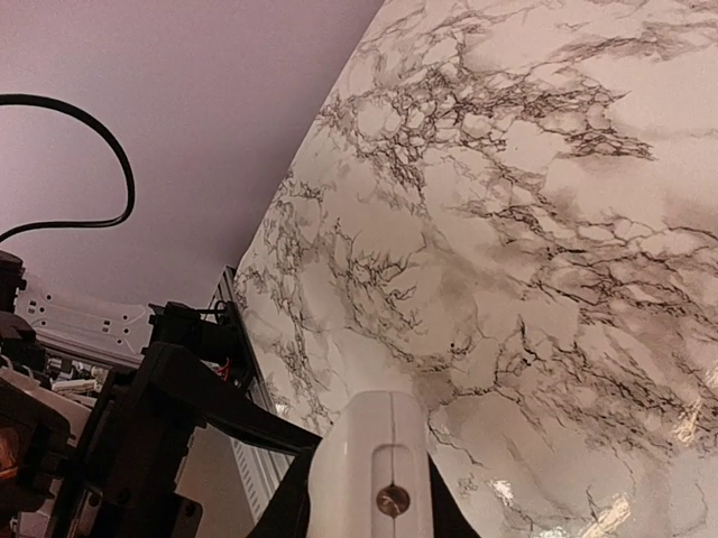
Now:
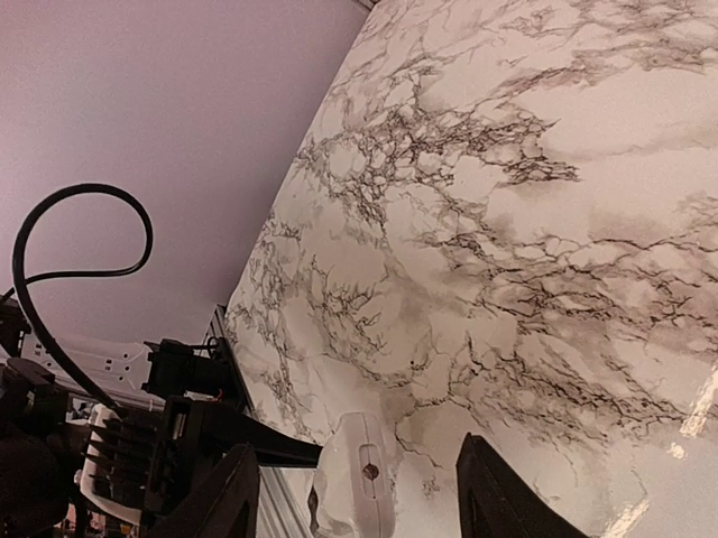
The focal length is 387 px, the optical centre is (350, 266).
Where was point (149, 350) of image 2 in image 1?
[152, 312]
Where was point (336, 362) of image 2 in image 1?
[360, 337]
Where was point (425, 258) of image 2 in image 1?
[471, 229]
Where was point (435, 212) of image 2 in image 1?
[484, 179]
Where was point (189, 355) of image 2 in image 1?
[195, 320]
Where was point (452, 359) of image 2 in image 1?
[501, 345]
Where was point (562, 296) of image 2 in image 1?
[632, 285]
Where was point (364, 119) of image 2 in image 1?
[398, 76]
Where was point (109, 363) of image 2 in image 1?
[107, 324]
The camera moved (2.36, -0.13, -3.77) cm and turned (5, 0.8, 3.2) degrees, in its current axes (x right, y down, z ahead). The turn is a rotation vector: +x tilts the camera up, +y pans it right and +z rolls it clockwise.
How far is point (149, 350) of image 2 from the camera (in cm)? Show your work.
In image 1: (152, 312)
Lens distortion: too large to triangulate
Depth by eye ≈ 50.3 cm
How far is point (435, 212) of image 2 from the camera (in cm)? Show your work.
In image 1: (484, 179)
Lens distortion: too large to triangulate
Depth by eye ≈ 33.2 cm
